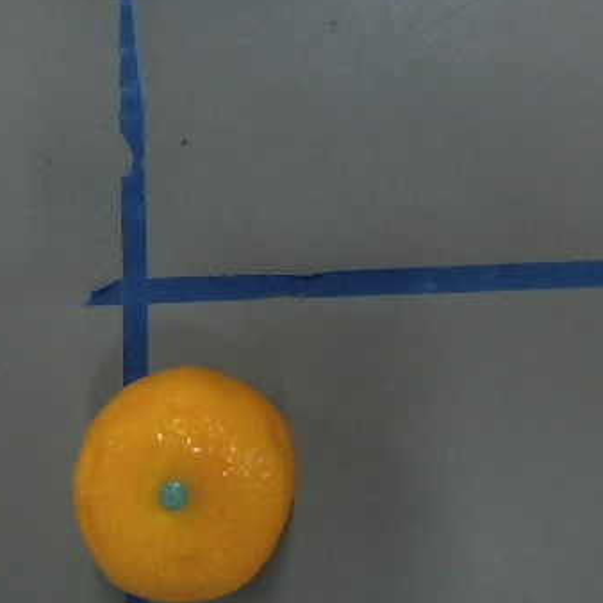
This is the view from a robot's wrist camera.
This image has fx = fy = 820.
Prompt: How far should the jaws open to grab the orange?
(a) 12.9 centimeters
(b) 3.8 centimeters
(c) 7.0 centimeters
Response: c

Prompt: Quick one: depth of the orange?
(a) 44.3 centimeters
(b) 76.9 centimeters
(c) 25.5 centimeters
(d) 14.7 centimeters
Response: c

